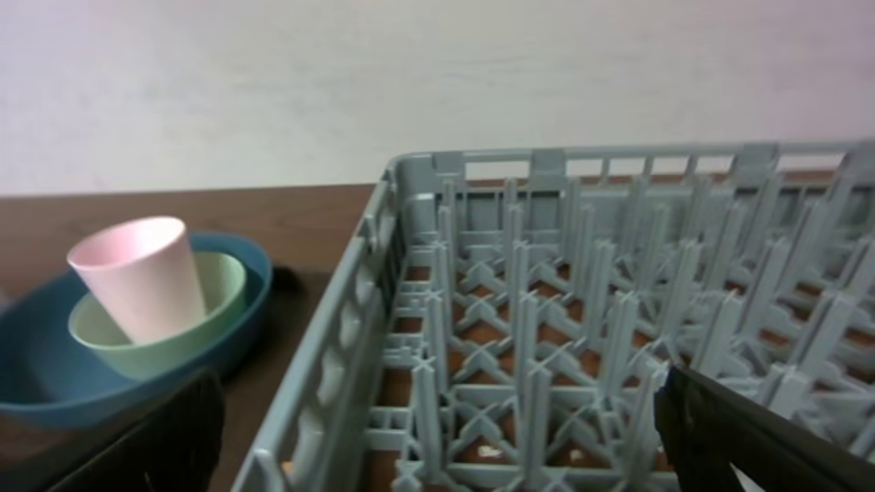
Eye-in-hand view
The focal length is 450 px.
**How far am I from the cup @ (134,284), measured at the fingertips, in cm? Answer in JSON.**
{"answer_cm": 29.4}

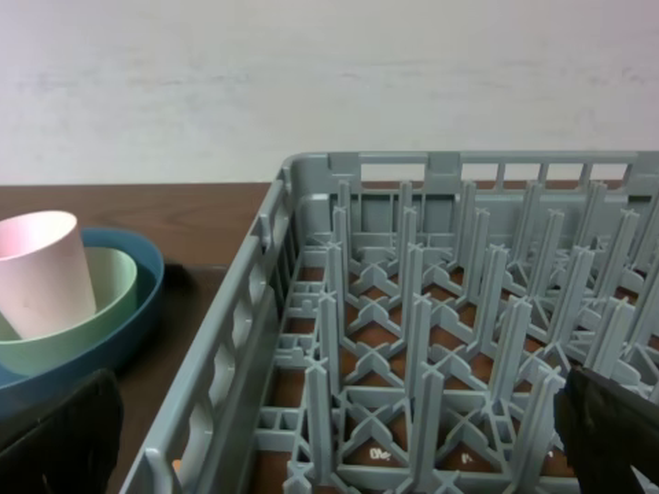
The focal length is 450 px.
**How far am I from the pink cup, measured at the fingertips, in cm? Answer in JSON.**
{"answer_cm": 28.4}

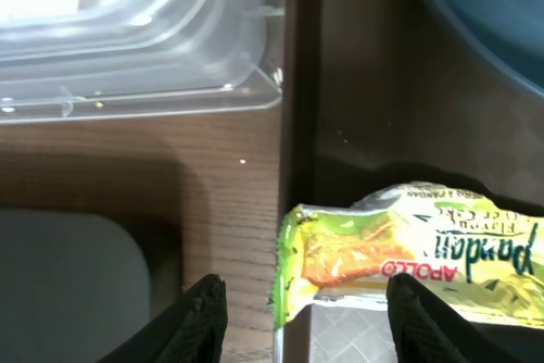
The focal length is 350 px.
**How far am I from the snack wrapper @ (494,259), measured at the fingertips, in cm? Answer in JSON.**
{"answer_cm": 10.0}

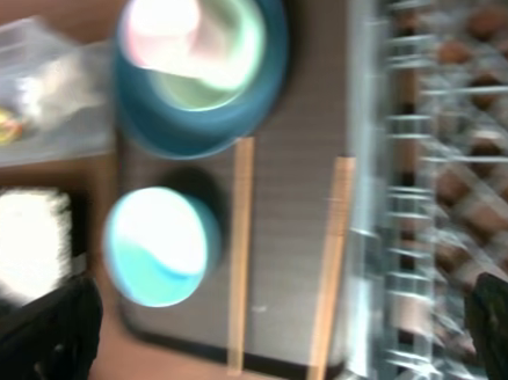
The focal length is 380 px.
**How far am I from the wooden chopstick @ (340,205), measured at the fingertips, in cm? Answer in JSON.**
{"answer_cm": 26.6}

